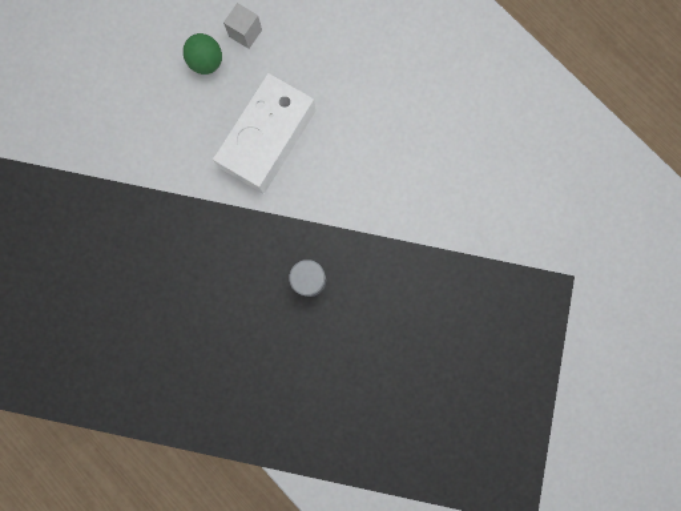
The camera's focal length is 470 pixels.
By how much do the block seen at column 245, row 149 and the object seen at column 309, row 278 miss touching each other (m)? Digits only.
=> 0.086
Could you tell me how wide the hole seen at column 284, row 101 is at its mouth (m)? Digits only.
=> 0.012
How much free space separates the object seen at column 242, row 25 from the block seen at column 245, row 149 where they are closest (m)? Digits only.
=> 0.050
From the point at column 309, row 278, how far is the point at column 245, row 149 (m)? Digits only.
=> 0.148
